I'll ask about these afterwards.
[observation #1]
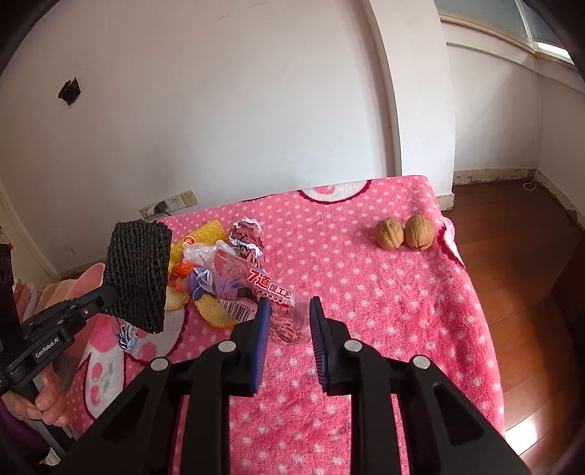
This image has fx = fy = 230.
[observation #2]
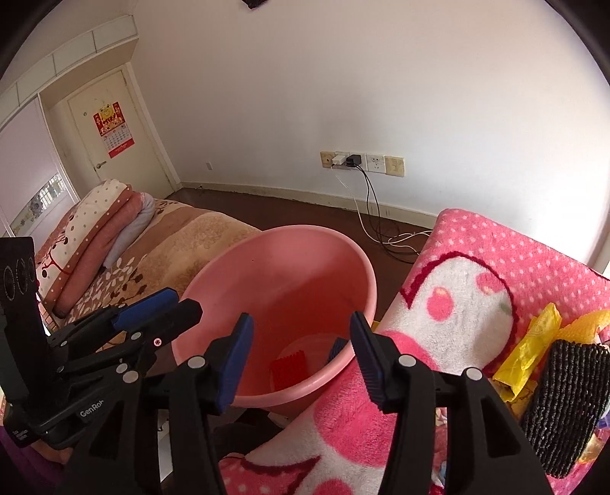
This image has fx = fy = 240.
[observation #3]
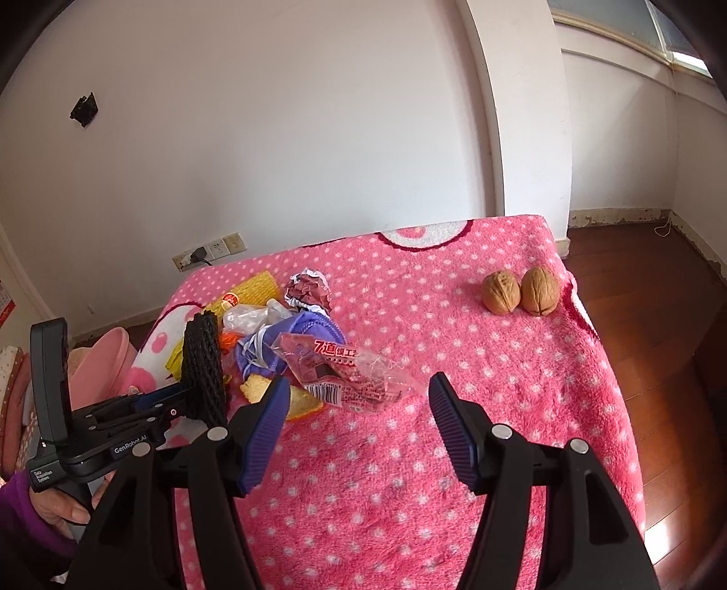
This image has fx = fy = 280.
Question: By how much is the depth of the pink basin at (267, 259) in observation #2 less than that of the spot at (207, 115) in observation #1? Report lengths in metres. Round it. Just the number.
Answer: 0.46

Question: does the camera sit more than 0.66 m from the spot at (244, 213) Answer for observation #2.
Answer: yes

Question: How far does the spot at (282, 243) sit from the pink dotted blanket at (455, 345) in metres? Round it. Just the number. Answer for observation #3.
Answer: 0.97

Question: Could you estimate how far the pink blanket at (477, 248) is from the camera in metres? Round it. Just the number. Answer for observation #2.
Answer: 0.21

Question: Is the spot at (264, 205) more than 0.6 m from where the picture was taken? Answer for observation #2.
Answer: yes

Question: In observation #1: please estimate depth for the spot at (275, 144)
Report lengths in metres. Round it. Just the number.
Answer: 0.88

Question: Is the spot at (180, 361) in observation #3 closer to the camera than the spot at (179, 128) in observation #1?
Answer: yes

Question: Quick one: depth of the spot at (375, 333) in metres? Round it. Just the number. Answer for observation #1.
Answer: 0.16

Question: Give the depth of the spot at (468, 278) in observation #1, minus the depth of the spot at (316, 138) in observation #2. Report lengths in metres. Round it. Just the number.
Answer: -0.87

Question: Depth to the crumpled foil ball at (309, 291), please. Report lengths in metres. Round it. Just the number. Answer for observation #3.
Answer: 0.23

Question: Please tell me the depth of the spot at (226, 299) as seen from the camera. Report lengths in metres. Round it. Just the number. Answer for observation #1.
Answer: 0.16

